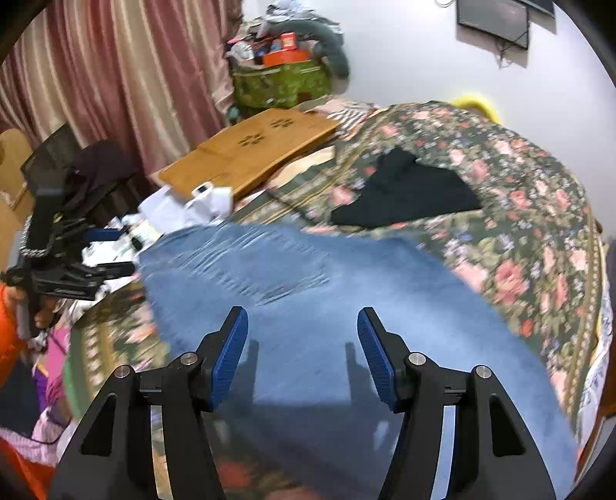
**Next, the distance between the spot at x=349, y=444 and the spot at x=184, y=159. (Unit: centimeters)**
around 78.3 cm

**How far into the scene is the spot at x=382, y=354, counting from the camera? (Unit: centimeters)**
around 7.9 cm

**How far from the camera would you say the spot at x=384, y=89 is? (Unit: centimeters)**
around 117.2 cm

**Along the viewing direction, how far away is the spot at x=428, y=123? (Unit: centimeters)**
around 50.4 cm

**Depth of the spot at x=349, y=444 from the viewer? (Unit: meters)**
around 0.107 m

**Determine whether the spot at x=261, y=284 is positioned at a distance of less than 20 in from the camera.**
yep

